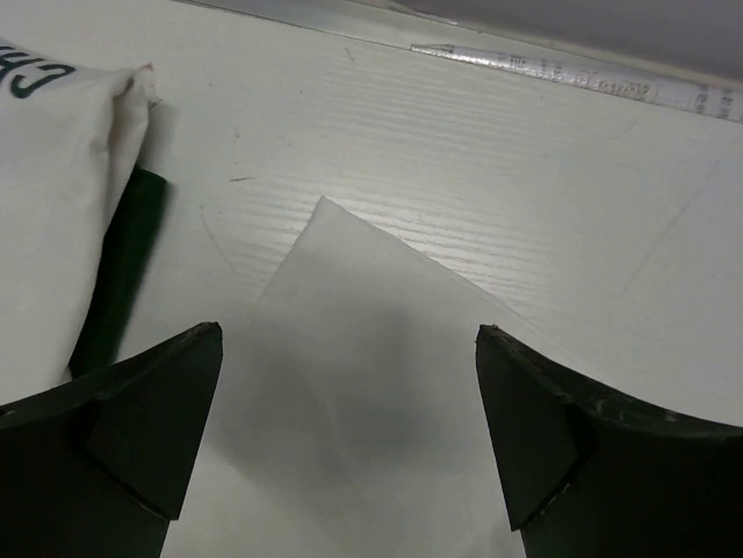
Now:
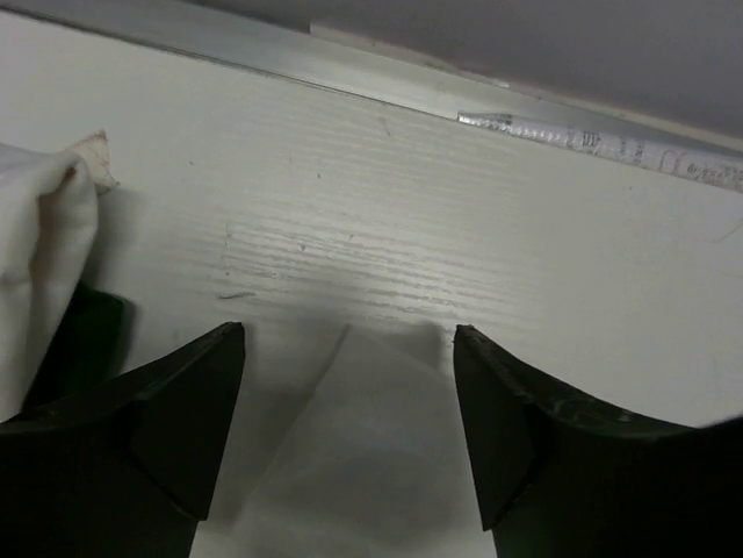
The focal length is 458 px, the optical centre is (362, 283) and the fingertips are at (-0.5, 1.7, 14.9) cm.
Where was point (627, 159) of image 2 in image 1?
[548, 78]
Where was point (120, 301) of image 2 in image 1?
[162, 180]
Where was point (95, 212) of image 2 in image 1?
[147, 114]
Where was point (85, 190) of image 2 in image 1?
[140, 96]
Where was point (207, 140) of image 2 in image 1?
[221, 67]
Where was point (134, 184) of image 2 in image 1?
[171, 100]
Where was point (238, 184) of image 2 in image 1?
[242, 99]
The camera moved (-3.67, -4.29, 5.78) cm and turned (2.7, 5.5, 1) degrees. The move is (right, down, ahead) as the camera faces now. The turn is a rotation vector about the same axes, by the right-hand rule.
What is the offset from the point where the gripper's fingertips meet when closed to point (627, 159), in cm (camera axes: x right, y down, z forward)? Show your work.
In image 1: (548, 78)
Lens distortion: small
Without the rotation = (548, 78) rotated by (-2.7, -5.5, -1) degrees = (492, 107)
Disparity in x = 492 - 627 = -135 px
Pixels from centre = 492 - 362 = 130 px
Depth = (focal length * move right - pixels from centre * move ahead) / disparity = (458 * (-3.67) - 130 * 5.78) / (-135) = (-1680.86 - 751.4) / (-135) = -2432.26 / (-135) = 18.0 cm
Right of the camera ≈ 10.6 cm
Down from the camera ≈ -4.9 cm
Offset = (right, down, depth) - fingertips = (10.6, -4.9, 18.0) - (-0.5, 1.7, 14.9) = (11.1, -6.6, 3.1) cm
Between the fingers? no
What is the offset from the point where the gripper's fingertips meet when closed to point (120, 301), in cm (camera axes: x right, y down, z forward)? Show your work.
In image 1: (162, 180)
Lens distortion: small
Without the rotation = (162, 180) rotated by (-2.7, -5.5, -1) degrees = (108, 202)
Disparity in y = 202 - 301 = -99 px
Pixels from centre = 202 - 283 = -81 px
Depth = (focal length * move down - pixels from centre * move ahead) / disparity = (458 * (-4.29) - (-81) * 5.78) / (-99) = (-1964.82 - (-468.18)) / (-99) = -1496.64 / (-99) = 15.1 cm
Right of the camera = (x - centre x) * depth / focal length = (120 - 362) * 15.1 / 458 = -8.0 cm
Down from the camera = (y - centre y) * depth / focal length = (301 - 283) * 15.1 / 458 = 0.6 cm
Offset = (right, down, depth) - fingertips = (-8.0, 0.6, 15.1) - (-0.5, 1.7, 14.9) = (-7.5, -1.1, 0.2) cm
Between the fingers? no
